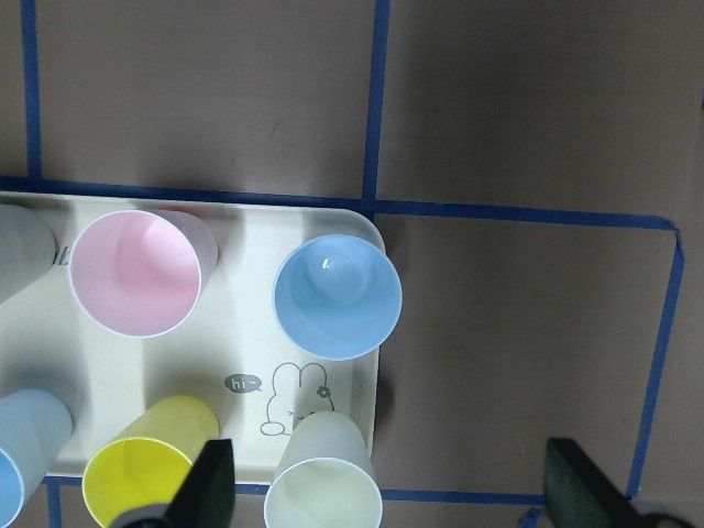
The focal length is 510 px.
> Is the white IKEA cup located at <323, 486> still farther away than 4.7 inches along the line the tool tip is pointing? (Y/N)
Y
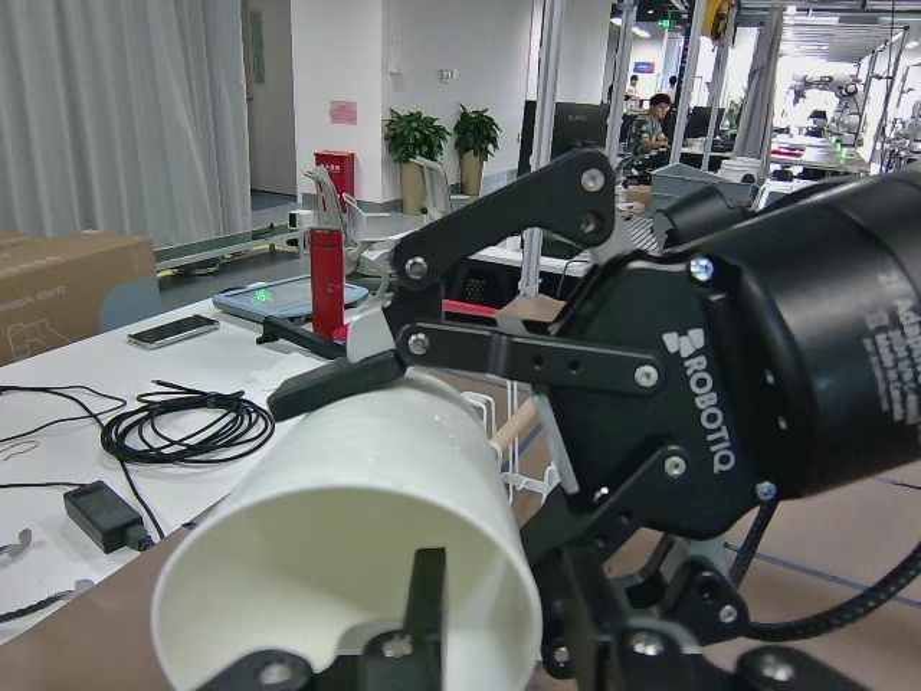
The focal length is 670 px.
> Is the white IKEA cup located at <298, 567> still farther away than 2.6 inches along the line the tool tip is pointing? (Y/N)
N
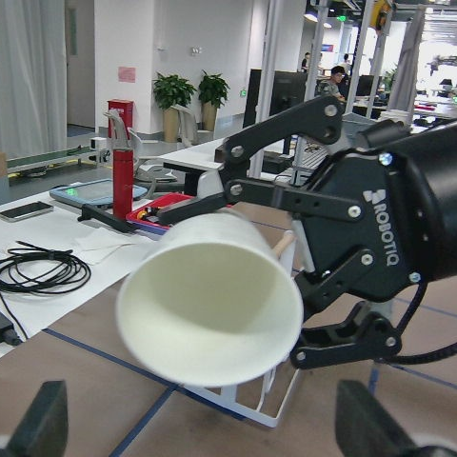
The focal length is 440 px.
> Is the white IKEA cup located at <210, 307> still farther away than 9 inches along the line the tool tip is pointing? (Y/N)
N
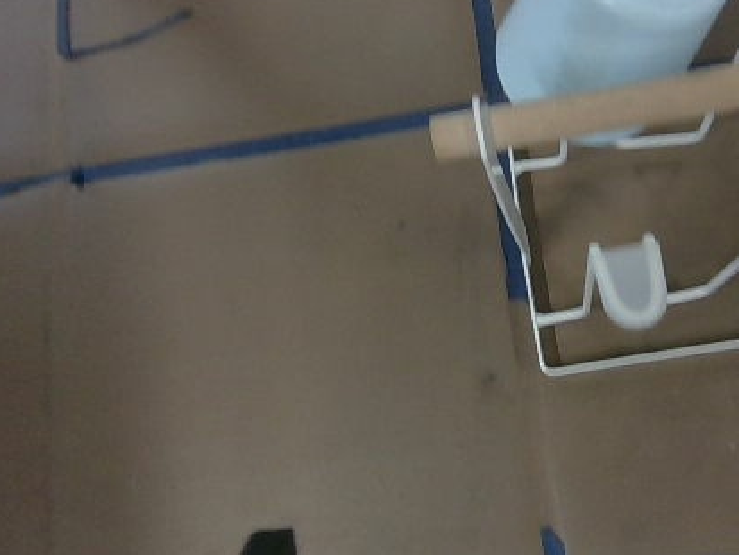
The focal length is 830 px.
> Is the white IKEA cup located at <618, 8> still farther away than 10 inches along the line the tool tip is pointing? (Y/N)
N
